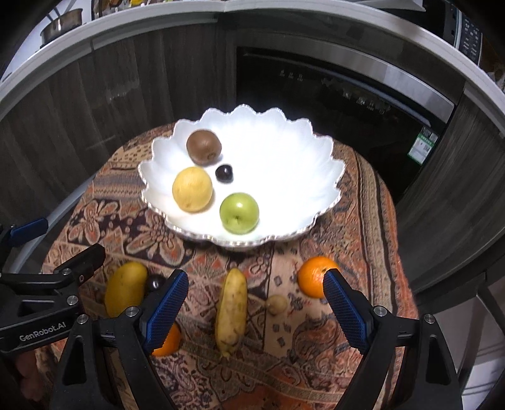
Q1. I need the width of the small tan fruit near (x=277, y=304).
A1. 24 millimeters.

Q2. Which of these is closer to the viewer: the small tan fruit near (x=277, y=304) or the white scalloped bowl near (x=284, y=164)?
A2. The small tan fruit.

Q3. Work out how far the long yellow fruit near (x=231, y=310) is from the camera's viewpoint.
A3. 173 millimeters.

Q4. How far is the long yellow fruit near (x=231, y=310) away from the white scalloped bowl near (x=284, y=164)?
A4. 237 millimeters.

